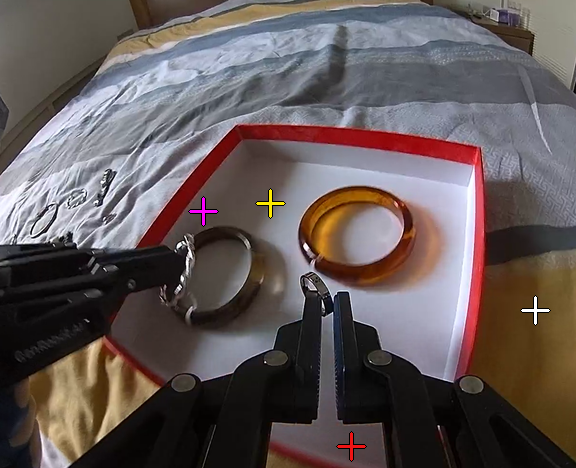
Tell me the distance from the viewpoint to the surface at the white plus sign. 12.0 cm
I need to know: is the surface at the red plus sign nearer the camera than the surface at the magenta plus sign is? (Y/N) Y
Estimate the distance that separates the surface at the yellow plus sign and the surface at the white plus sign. 20.0 cm
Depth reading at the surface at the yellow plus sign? 23.1 cm
